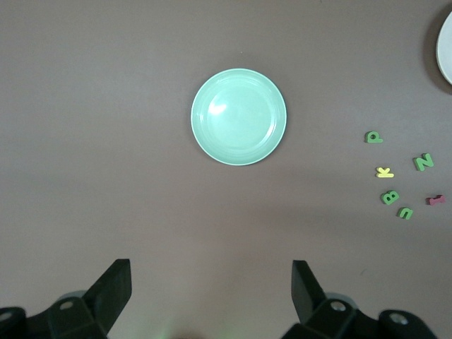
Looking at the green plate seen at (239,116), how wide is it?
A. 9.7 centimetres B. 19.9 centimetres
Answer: B. 19.9 centimetres
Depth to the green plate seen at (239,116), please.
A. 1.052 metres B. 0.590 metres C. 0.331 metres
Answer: B. 0.590 metres
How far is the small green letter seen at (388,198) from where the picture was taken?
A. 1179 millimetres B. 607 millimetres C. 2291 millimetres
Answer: B. 607 millimetres
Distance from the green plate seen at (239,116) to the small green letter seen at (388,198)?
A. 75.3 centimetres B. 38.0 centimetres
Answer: B. 38.0 centimetres
